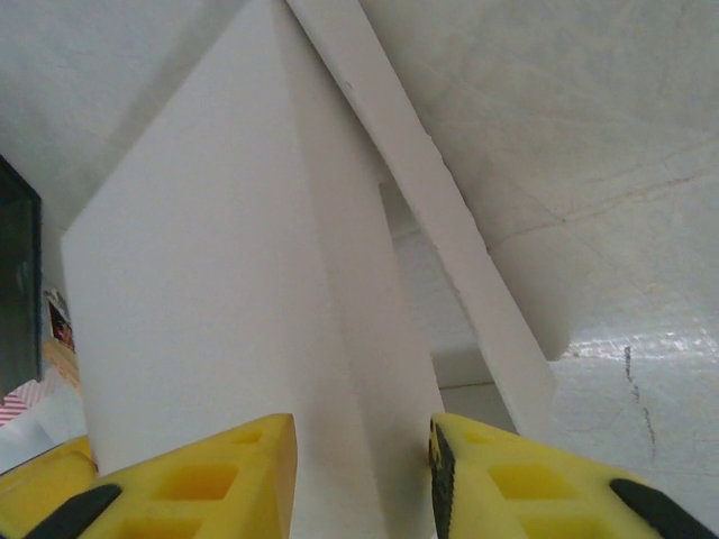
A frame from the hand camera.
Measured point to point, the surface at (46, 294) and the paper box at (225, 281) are 333 mm apart.
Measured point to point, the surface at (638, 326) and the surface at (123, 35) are 208 mm apart.
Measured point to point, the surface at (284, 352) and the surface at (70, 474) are 175 mm apart.
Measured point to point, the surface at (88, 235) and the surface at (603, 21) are 206 mm apart.
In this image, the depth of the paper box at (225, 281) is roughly 117 mm.
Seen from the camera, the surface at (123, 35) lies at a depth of 173 mm.
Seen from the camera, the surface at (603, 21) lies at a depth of 94 mm.
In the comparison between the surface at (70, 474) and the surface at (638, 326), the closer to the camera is the surface at (638, 326).
